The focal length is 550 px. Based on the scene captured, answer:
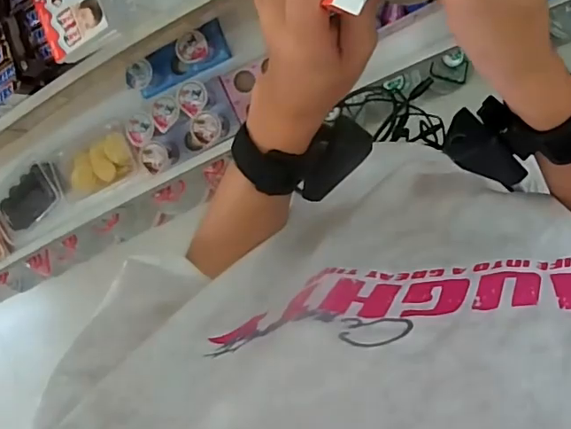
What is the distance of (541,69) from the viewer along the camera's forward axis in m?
0.24

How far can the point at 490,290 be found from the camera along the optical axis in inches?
11.55

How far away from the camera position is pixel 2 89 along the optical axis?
29.39 inches

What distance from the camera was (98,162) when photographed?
1136 mm

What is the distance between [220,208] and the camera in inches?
16.07

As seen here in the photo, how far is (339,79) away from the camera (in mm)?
303

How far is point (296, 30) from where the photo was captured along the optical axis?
249mm

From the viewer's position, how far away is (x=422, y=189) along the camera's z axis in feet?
1.46

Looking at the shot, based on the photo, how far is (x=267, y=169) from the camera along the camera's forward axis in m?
0.37
